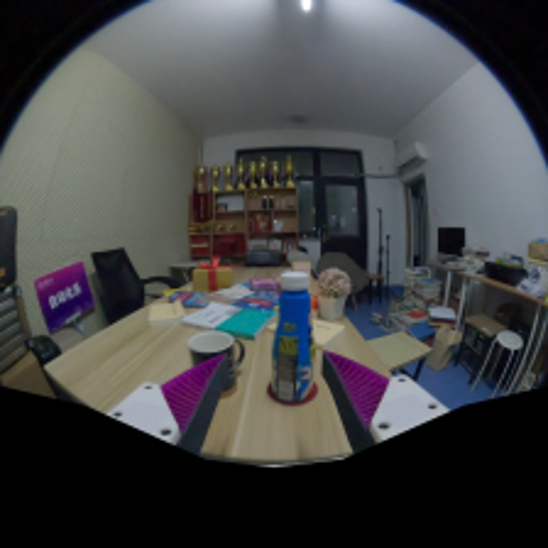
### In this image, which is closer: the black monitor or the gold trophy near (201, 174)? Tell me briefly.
The nearer one is the black monitor.

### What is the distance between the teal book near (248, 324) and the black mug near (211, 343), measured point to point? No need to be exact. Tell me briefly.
The distance is about 280 millimeters.

